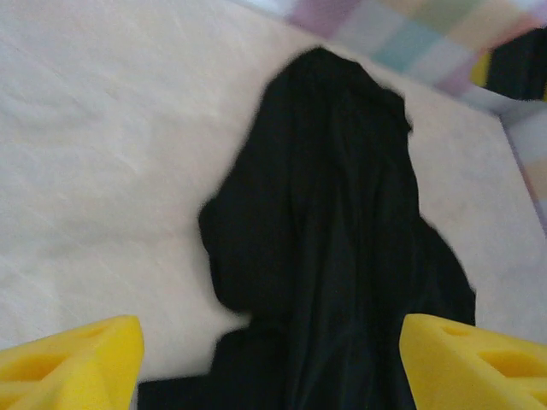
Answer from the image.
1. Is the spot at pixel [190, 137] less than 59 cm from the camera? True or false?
True
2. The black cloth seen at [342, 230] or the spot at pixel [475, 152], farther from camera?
The spot at pixel [475, 152]
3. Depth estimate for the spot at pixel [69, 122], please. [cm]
28.6 cm
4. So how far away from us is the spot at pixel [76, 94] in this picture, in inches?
11.7 in
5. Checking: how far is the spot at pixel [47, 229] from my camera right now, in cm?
24.9 cm
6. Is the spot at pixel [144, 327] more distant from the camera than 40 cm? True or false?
False
